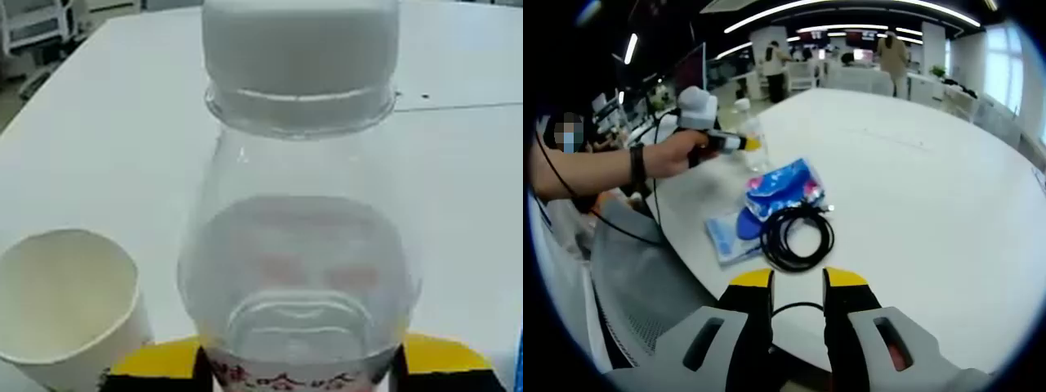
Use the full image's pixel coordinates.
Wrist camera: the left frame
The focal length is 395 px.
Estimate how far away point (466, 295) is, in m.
0.209
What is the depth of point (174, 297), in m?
0.210
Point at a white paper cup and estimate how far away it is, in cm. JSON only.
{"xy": [64, 310], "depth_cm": 14.3}
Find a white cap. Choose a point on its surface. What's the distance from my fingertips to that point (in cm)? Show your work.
Where the fingertips would meet: pixel (293, 318), depth ≈ 12.4 cm
White cap: pixel (301, 43), depth ≈ 5.2 cm
Ahead = object depth - fingertip depth = 5.2 - 12.4 = -7.2 cm
Right of the fingertips ≈ 0.3 cm
Down from the fingertips ≈ -6.7 cm
Straight-line distance = √(ahead² + right² + down²) = √((-7.2)² + 0.3² + (-6.7)²) = 9.8 cm
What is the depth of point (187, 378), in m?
0.083
